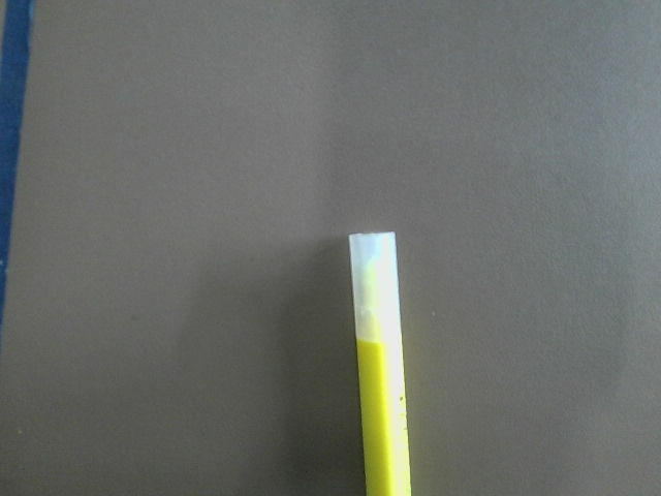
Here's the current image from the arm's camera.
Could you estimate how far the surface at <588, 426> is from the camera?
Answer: Approximately 0.173 m.
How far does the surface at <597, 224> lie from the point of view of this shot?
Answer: It's roughly 0.168 m from the lens.
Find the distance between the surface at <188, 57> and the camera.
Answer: 0.164 m.
